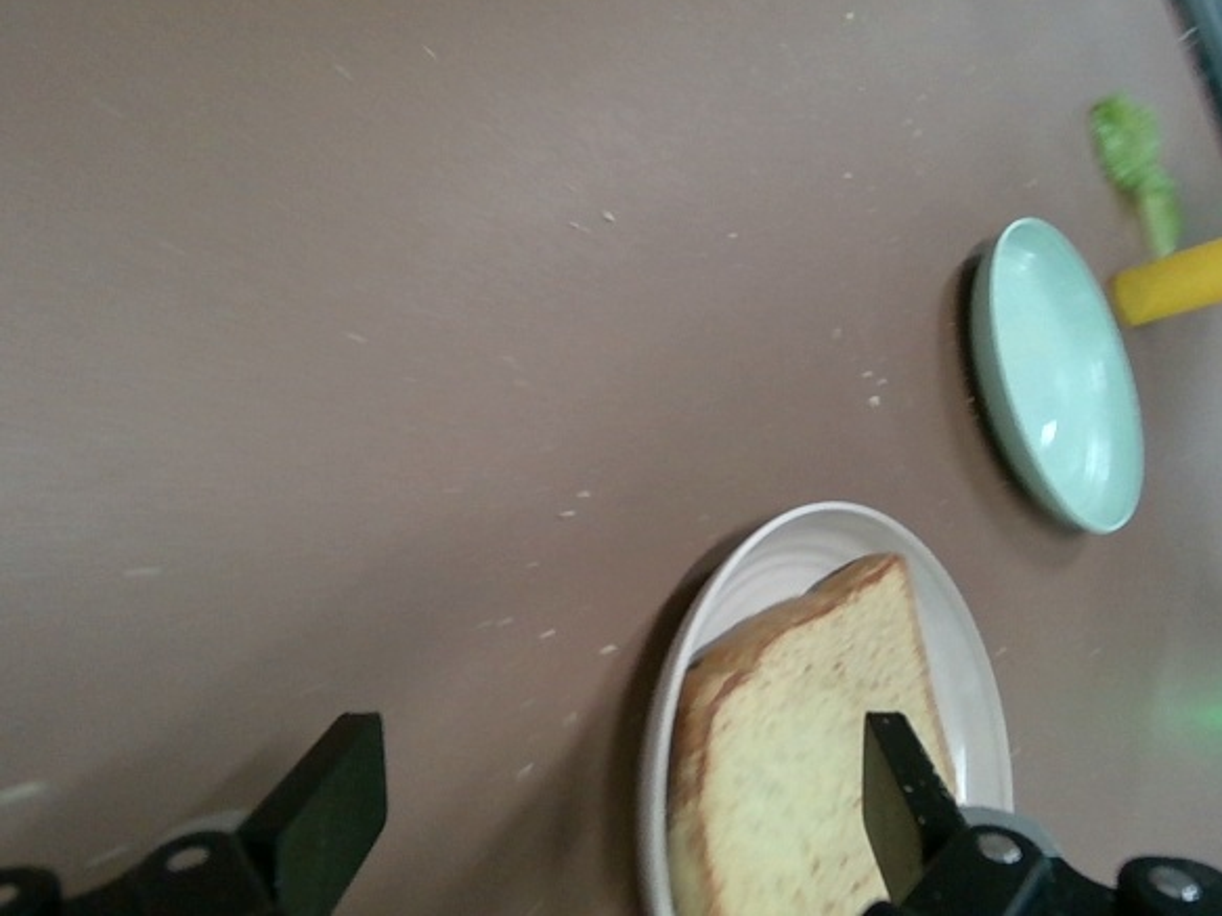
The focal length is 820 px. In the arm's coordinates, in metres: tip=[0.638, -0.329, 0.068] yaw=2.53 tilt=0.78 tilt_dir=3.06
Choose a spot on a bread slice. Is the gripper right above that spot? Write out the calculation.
Bread slice: pixel (766, 837)
Spot straight below the gripper: (445, 711)
Gap right in the image ≈ 0.103 m
Gap up in the image ≈ -0.044 m
Image right, in the arm's axes = (cos(yaw), sin(yaw)) = (cos(2.53), sin(2.53)) = (-0.819, 0.574)
Image up, in the arm's axes = (-sin(yaw), cos(yaw)) = (-0.574, -0.819)
Move = gap right × image right + gap up × image up = 0.103 × (-0.819, 0.574) + (-0.044) × (-0.574, -0.819) = (-0.059, 0.095) m
New position = tip + move = (0.638, -0.329) + (-0.059, 0.095) = (0.579, -0.234) m
Distance to move = √((-0.059)² + 0.095²) = 0.112 m
Lined up (within 0.02 m)? 0.112 ≥ 0.02, so no
